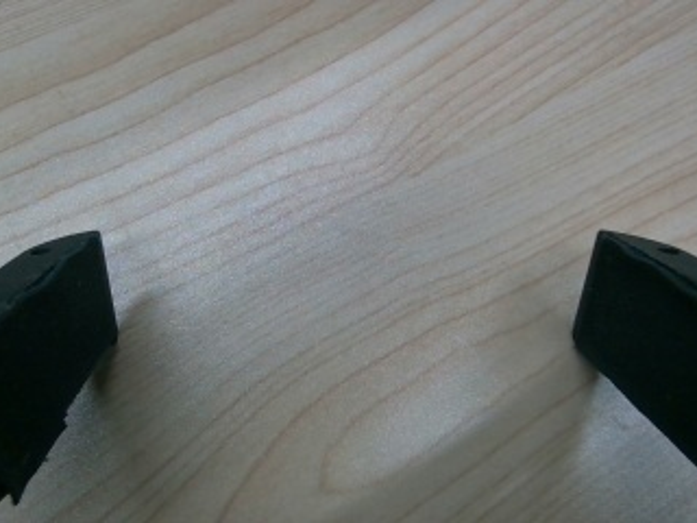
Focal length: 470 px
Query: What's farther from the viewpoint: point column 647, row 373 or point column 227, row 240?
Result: Probably point column 227, row 240.
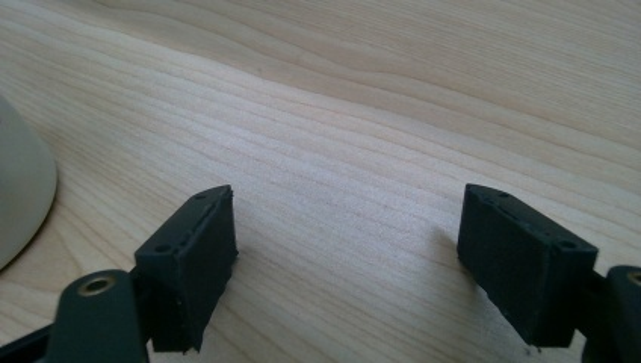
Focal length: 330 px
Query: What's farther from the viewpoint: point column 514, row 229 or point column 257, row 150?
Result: Probably point column 257, row 150.
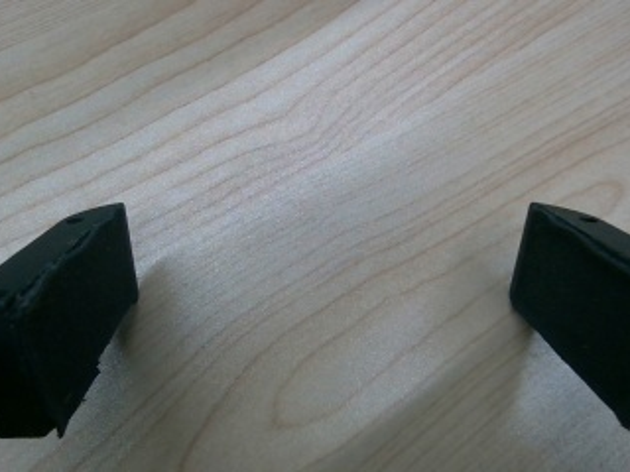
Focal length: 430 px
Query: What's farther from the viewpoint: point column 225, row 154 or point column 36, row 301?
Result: Probably point column 225, row 154.
